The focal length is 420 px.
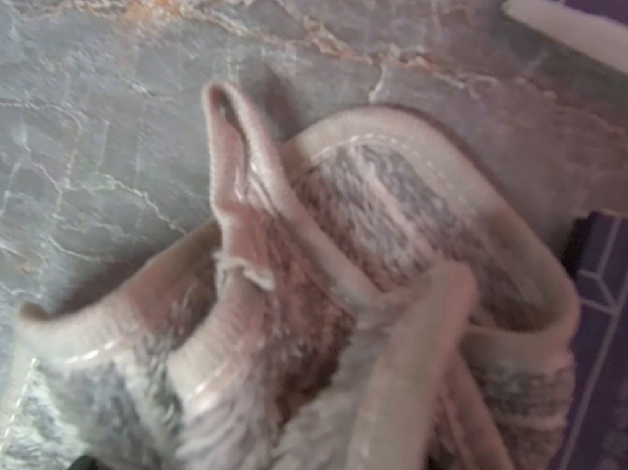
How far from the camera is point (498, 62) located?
11.5cm

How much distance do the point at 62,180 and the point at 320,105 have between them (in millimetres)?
71

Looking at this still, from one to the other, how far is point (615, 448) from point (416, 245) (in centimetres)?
5.8

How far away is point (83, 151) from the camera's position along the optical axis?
104 millimetres

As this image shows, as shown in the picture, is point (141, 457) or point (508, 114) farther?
point (508, 114)

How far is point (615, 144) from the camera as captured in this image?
116 mm

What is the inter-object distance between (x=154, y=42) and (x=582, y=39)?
106mm

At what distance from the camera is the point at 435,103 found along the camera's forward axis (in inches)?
4.46

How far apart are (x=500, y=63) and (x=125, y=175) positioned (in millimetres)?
100

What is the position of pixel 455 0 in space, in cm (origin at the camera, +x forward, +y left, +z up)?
(11.6, -3.5, 5.6)

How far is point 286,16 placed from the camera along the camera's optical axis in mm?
112

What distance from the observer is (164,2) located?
110mm

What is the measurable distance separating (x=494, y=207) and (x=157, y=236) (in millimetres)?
82

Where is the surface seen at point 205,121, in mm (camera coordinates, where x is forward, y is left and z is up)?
(108, 29, 28)

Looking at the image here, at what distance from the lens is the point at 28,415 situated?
0.317 ft

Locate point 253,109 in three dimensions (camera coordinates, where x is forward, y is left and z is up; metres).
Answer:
(0.100, 0.015, 0.028)

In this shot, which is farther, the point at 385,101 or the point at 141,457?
the point at 385,101

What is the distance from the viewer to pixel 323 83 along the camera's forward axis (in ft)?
0.365

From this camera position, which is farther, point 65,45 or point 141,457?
point 65,45

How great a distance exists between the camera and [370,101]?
112mm

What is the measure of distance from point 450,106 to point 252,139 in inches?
2.03
